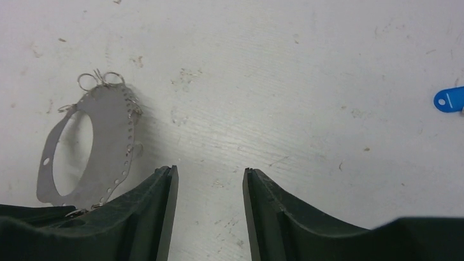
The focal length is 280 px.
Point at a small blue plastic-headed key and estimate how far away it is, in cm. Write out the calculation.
Position in the image: (454, 98)
Endpoints: (459, 87), (463, 108)
Apparent size = √((463 - 459)² + (108 - 87)²) = 21 px
Physical size ≈ 1.9 cm
Depth = focal length · physical size / apparent size = 280 · 1.9 / 21 = 25.3 cm
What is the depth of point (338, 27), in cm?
29.0
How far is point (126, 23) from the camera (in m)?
0.353
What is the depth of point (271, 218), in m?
0.097
